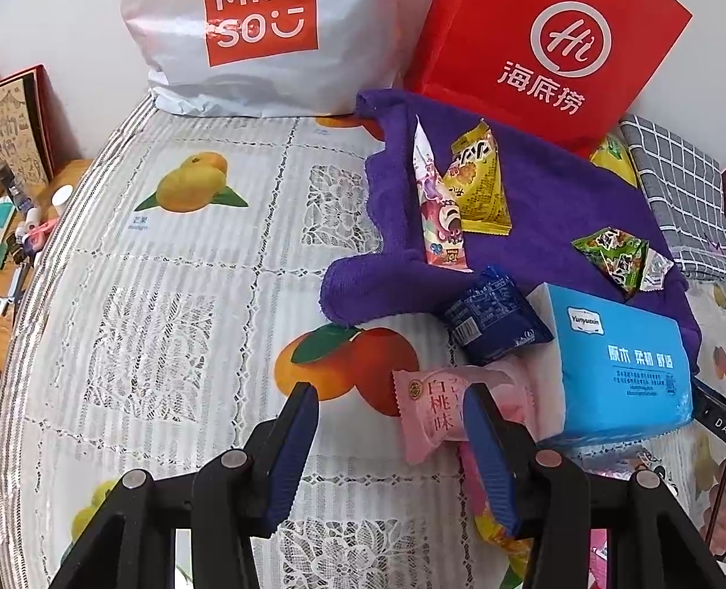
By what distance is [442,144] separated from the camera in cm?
30.9

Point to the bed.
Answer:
[179,304]

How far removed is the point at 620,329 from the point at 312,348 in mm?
187

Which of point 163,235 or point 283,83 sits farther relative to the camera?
point 283,83

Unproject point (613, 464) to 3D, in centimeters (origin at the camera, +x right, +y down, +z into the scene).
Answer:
(17.1, 11.8, 17.7)

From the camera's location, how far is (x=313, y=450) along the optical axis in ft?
0.548

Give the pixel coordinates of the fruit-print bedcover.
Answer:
(179,259)

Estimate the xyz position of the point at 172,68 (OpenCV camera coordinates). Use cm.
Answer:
(-16.6, -19.0, 22.1)

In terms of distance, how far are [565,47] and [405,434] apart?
1.131ft

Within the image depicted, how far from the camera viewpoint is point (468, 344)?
0.203 m

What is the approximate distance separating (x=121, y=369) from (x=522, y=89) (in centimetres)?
39.5

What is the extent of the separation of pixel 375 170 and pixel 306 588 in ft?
0.857

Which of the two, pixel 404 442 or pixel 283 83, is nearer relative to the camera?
pixel 404 442

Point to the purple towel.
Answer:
(557,206)

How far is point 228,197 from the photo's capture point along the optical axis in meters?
0.234

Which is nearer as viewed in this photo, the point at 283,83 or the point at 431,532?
the point at 431,532

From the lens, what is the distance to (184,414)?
0.528 feet

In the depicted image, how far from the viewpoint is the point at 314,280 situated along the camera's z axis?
216 millimetres

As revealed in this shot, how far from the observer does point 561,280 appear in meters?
0.259

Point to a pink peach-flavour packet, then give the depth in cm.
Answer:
(436, 408), 17.0 cm

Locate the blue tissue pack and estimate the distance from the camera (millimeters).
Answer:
[619, 362], 161 millimeters

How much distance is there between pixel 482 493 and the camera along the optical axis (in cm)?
15.2
